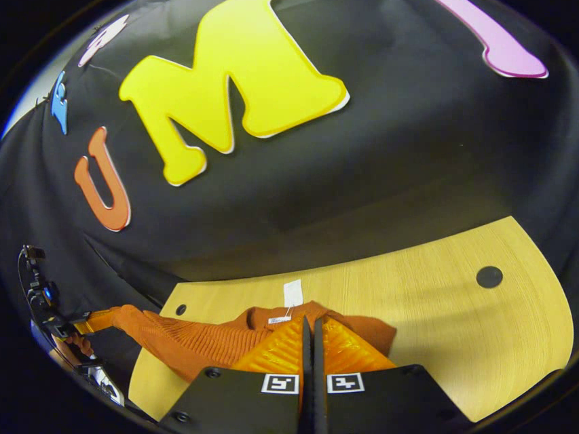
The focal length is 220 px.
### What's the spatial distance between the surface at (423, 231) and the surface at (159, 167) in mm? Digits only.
554

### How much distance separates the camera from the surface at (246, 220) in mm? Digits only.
412

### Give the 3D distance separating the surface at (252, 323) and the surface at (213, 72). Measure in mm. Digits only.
551

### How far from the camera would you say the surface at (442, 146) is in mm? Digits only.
249

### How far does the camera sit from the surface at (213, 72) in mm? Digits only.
240

